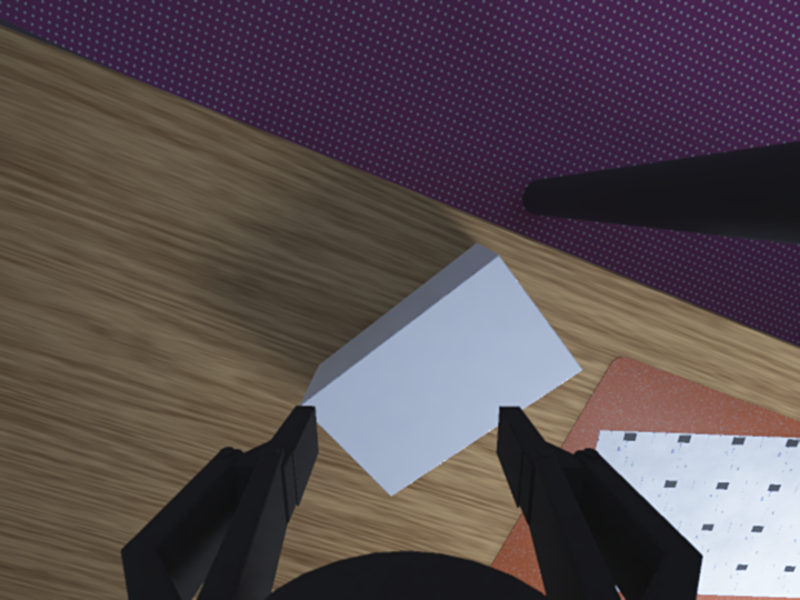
Q: Is the box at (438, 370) positioned to the left or right of the gripper in this frame? Reply in plain English.
A: Confirmed: right.
Q: what's the side-to-side gap from the fingers to the sheet of paper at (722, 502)
Reply in plain English.
A: For the sheet of paper: 13.0 inches to the right.
Q: In the image seen by the wrist camera, must the arm shift upward or downward to aim at the sheet of paper? Reply in plain English.
A: In the picture, down.
